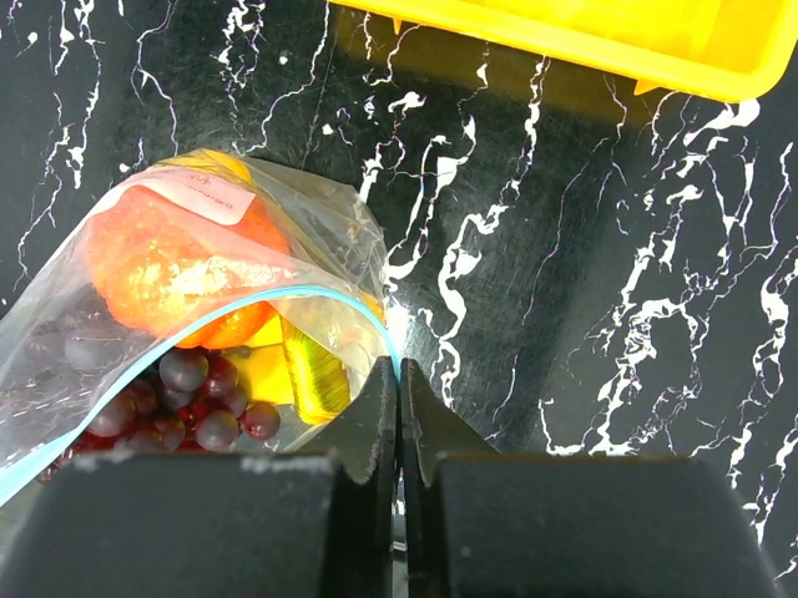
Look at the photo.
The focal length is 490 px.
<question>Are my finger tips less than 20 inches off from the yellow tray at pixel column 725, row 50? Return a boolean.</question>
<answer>true</answer>
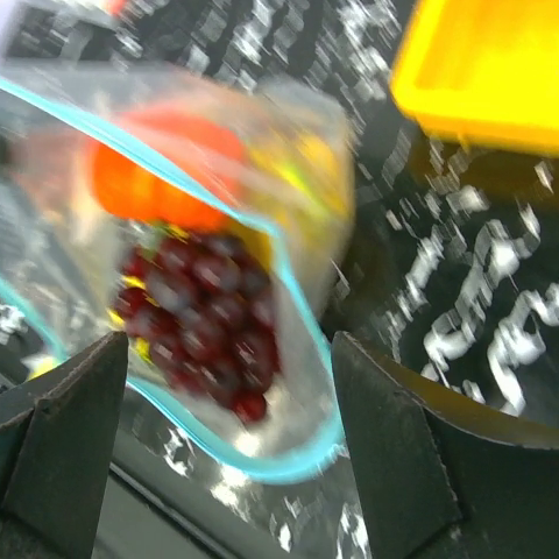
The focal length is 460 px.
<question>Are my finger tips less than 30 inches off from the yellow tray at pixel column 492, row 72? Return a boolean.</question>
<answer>true</answer>
